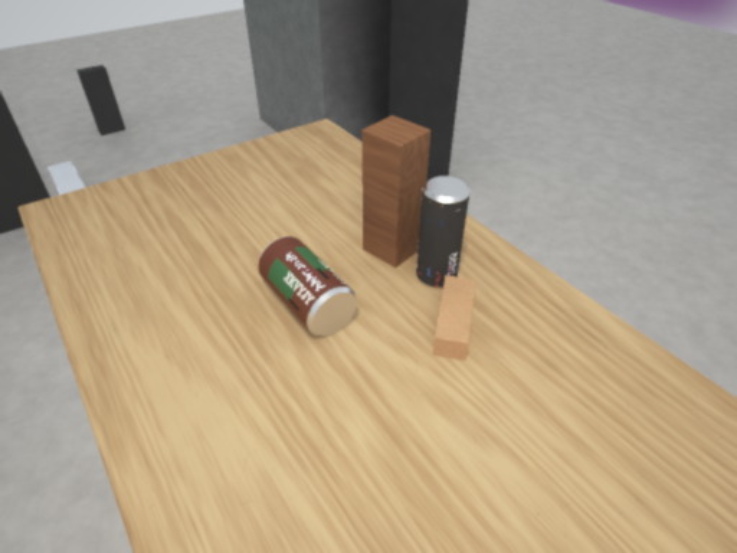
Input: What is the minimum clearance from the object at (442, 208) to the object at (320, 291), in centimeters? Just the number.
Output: 10
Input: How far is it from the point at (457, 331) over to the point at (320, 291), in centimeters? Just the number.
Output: 15
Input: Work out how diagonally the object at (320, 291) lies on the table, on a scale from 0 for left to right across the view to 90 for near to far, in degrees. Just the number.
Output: 54
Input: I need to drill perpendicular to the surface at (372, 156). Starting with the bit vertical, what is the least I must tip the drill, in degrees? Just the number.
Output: 90
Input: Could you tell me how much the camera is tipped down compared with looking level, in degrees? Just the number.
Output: 41
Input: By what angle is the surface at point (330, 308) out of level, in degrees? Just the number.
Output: 90
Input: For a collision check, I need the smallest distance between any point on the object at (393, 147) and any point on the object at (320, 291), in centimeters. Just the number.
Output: 8
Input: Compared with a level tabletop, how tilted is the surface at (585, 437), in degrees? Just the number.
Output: 0
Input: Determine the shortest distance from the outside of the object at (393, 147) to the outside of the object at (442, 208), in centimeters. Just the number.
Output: 2
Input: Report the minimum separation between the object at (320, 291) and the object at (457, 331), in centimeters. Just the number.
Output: 9
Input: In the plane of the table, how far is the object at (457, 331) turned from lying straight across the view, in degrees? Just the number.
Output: 77
